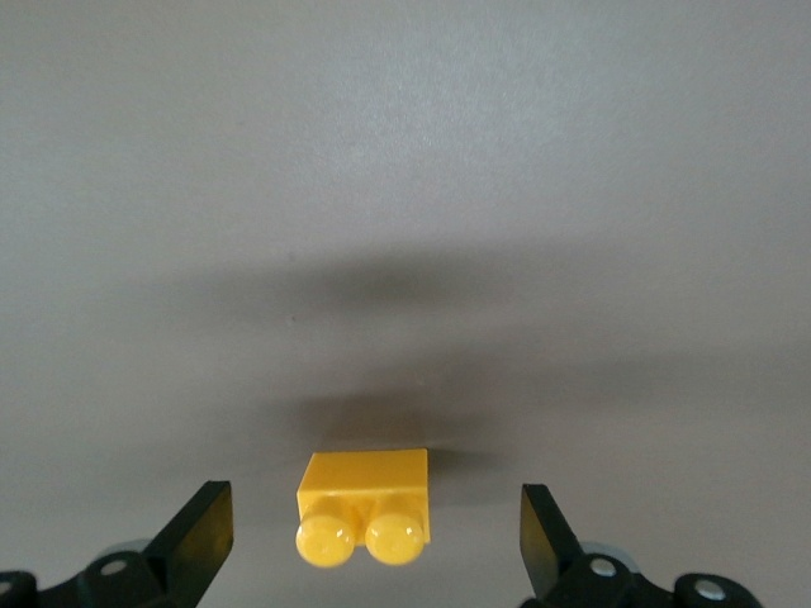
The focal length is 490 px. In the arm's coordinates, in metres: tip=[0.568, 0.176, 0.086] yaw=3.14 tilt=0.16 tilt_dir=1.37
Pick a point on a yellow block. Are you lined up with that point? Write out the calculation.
Yellow block: pixel (359, 497)
Where the gripper would land: (395, 383)
Offset right in the picture ~ -0.016 m
Offset up in the picture ~ -0.043 m
Picture right, in the arm's axes = (cos(yaw), sin(yaw)) = (cos(3.14), sin(3.14)) = (-1.000, 0.002)
Picture up, in the arm's axes = (-sin(yaw), cos(yaw)) = (-0.002, -1.000)
Move = offset right * picture right + offset up * picture up = -0.016 * (-1.000, 0.002) + (-0.043) * (-0.002, -1.000) = (0.016, 0.043) m
Goal = tip + move = (0.568, 0.176) + (0.016, 0.043) = (0.584, 0.219) m
Distance to move = sqrt(0.016**2 + 0.043**2) = 0.046 m
Lined up (within 0.02 m)? 0.046 >= 0.02, so no
